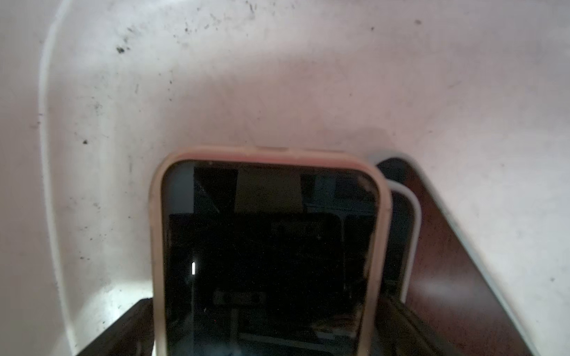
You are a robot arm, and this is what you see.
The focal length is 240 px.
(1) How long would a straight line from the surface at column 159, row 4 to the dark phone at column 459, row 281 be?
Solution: I'd say 0.177m.
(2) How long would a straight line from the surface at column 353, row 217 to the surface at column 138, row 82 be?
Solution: I'd say 0.097m.
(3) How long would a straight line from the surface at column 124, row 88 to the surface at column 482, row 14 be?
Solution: I'd say 0.153m.
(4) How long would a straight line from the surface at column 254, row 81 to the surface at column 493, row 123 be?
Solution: I'd say 0.111m.
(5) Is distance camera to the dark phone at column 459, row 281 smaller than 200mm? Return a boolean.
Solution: true
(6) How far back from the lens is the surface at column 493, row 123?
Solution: About 0.118m.
